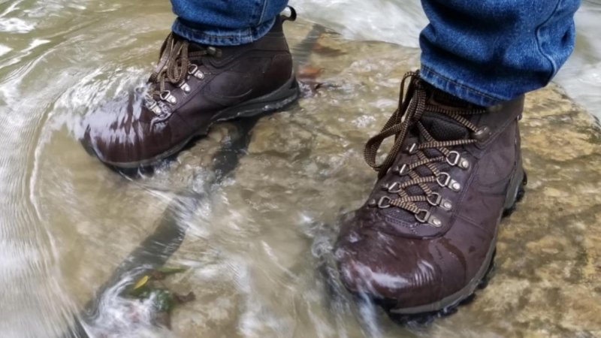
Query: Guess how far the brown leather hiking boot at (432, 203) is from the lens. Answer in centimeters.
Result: It's about 95.9 cm away.
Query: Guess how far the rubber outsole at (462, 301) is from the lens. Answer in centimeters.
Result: It's about 95.5 cm away.
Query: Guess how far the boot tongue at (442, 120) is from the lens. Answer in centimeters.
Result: It's about 97.6 cm away.
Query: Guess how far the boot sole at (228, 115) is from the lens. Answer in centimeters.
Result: It's about 120.6 cm away.
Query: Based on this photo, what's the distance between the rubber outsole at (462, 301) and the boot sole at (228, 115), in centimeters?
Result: Estimated: 42.3 cm.
